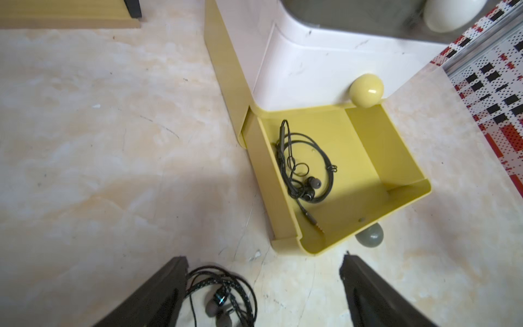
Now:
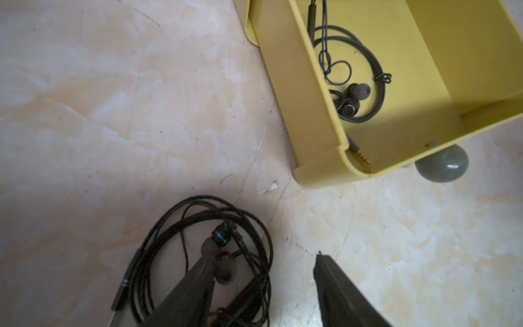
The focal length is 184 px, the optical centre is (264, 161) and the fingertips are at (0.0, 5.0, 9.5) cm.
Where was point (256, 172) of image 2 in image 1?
[245, 243]
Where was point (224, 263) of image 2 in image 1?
[222, 319]
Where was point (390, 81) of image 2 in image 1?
[336, 170]
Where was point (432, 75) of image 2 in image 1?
[366, 162]
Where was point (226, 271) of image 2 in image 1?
[224, 325]
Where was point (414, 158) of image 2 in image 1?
[349, 236]
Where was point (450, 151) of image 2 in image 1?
[372, 226]
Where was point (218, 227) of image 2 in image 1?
[218, 290]
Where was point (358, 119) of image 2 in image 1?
[316, 199]
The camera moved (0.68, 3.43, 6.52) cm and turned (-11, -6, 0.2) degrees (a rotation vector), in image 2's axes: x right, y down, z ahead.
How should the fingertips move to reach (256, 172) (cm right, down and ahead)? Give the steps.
In image 1: (245, 243)
Lens distortion: small, but non-square pixels can throw off triangulation
Depth ≈ 13.6 cm
Right of the camera = (x - centre x) * depth / focal length = (256 - 264) * 13.6 / 184 = -0.6 cm
Down from the camera = (y - centre y) * depth / focal length = (172 - 161) * 13.6 / 184 = 0.8 cm
From the fingertips = (right, down, depth) - fingertips = (-0.6, 0.8, 13.6) - (0.0, 5.0, 9.5) = (-0.6, -4.2, 4.1) cm
If I closed now, would that point be between the fingertips? no
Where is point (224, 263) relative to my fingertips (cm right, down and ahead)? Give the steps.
In image 1: (222, 319)
Lens distortion: small
With the camera's turn undone = (222, 319) rotated by (11, 6, -0.2) degrees = (246, 264)
Shift in x = 246 - 224 = 22 px
Pixels from centre = 246 - 264 = -18 px
Depth = (focal length * move right - pixels from centre * move ahead) / shift = (184 * 0.68 - (-18) * 6.52) / 22 = (125.12 - (-117.36)) / 22 = 242.48 / 22 = 11.0 cm
Right of the camera ≈ -2.4 cm
Down from the camera ≈ 5.7 cm
From the fingertips = (right, down, depth) - fingertips = (-2.4, 5.7, 11.0) - (0.0, 5.0, 9.5) = (-2.4, 0.7, 1.5) cm
If I closed now, would that point be between the fingertips? maybe
